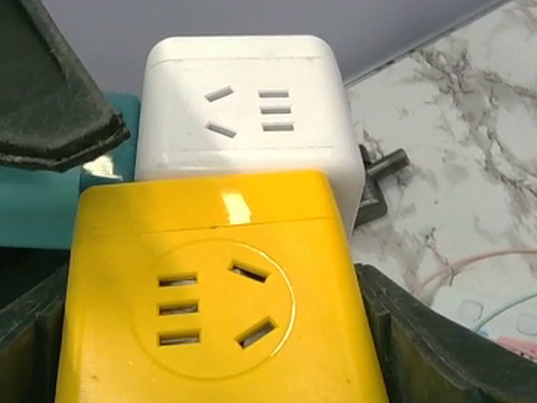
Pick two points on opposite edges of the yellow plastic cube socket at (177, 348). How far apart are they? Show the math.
Physical size ≈ 5.6 cm
Opposite edges: (61, 361), (368, 328)
Size in the image = √((368 - 61)² + (361 - 328)²) = 309 px
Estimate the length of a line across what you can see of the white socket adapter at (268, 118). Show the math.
Physical size ≈ 5.7 cm
Opposite edges: (143, 87), (354, 140)
Size in the image = √((354 - 143)² + (140 - 87)²) = 218 px
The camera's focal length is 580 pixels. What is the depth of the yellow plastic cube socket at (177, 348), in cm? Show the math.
Depth = focal length × physical size / size in the image = 580 × 5.6 / 309 = 10.5 cm
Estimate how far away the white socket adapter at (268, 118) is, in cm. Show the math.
Depth = focal length × physical size / size in the image = 580 × 5.7 / 218 = 15.2 cm
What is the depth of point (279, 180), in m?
0.13
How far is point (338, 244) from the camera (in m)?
0.12
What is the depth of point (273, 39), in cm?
16.7
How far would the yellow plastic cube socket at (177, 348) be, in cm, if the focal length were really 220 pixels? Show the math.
Depth = focal length × physical size / size in the image = 220 × 5.6 / 309 = 4.0 cm
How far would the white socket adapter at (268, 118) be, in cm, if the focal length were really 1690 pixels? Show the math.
Depth = focal length × physical size / size in the image = 1690 × 5.7 / 218 = 44.2 cm
